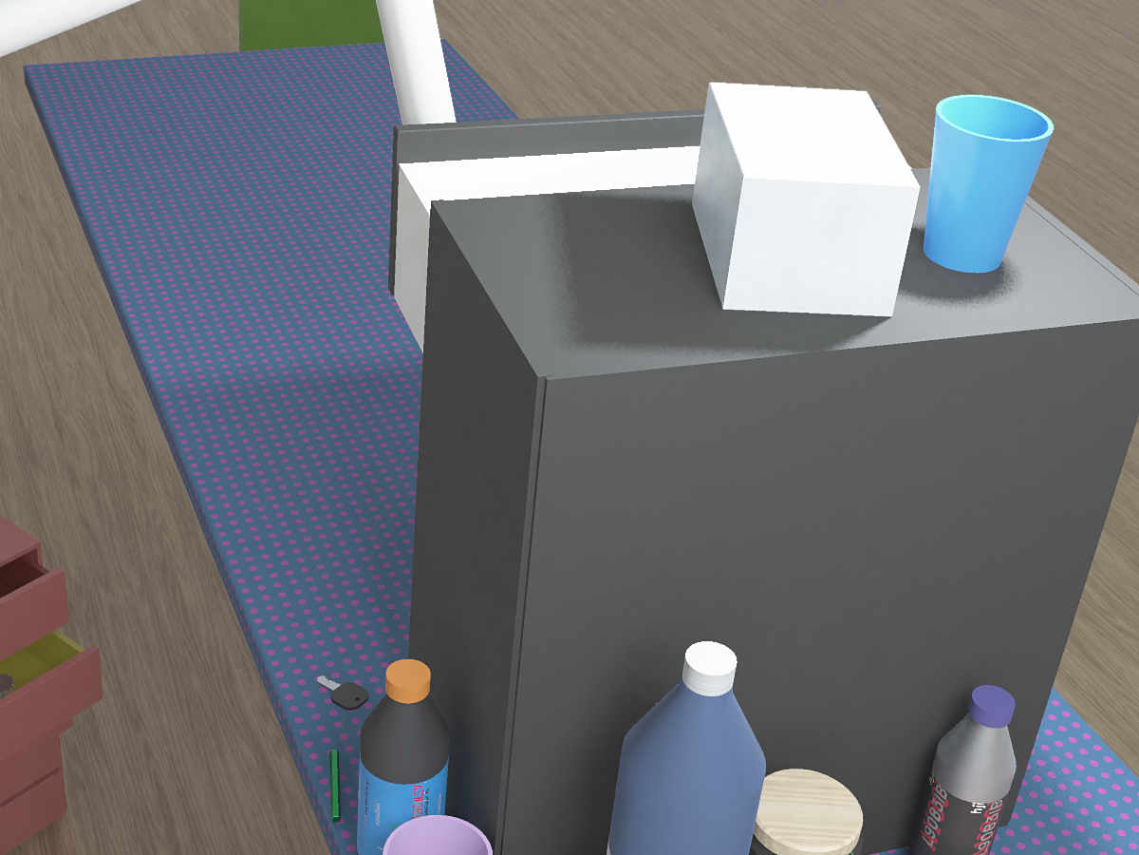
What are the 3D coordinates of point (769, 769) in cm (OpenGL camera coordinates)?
(14.1, -24.1, -120.8)

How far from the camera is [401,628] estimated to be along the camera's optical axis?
147.5 centimetres

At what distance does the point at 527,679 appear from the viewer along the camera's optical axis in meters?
1.08

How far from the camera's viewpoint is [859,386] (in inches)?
40.90

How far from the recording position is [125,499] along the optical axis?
3118 mm

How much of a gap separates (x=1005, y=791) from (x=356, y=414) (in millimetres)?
801

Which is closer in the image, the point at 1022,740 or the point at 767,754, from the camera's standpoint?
the point at 767,754

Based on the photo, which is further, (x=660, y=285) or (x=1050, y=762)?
(x=1050, y=762)

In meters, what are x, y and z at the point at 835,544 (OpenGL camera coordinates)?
(0.172, -0.076, -1.107)

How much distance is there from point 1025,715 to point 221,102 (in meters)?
1.54

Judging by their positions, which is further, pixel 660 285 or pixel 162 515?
pixel 162 515

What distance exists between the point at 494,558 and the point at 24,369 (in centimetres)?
260.0

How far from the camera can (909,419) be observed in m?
1.07

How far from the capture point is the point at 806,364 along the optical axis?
1.02 meters

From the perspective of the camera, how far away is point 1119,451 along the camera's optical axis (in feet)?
3.77

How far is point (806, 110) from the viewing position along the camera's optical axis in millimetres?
1093

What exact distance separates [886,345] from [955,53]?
4761 mm
